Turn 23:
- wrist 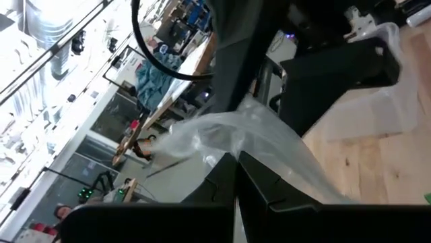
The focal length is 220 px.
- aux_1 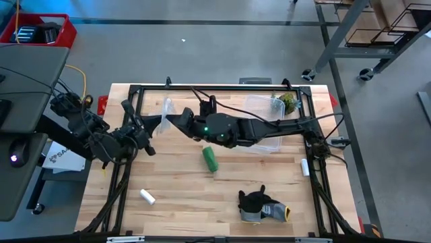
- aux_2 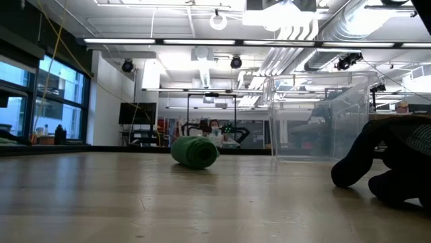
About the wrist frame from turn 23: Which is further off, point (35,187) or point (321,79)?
point (35,187)
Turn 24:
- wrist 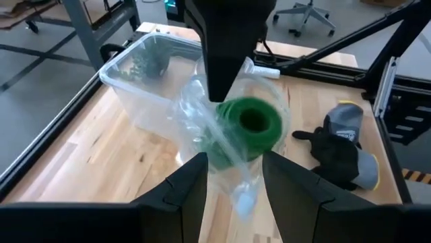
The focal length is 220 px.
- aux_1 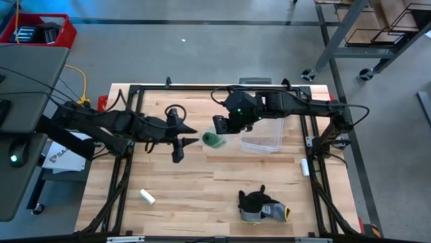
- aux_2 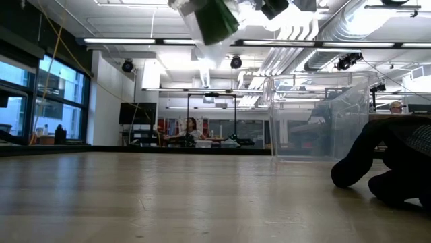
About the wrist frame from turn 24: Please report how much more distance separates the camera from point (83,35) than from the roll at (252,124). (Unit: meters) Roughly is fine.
roughly 1.2 meters
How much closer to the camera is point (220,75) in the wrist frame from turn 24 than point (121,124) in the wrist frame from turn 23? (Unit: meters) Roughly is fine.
5.0 meters
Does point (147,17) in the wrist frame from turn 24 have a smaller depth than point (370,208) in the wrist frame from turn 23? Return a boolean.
false
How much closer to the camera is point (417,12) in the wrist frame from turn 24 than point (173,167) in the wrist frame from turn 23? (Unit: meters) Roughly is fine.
3.6 meters
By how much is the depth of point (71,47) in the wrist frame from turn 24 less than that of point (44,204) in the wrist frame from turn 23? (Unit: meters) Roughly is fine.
2.2 meters
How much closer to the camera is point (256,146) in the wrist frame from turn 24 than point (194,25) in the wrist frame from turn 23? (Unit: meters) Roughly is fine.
3.7 meters
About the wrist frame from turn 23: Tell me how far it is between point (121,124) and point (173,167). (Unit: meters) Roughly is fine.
roughly 2.0 meters
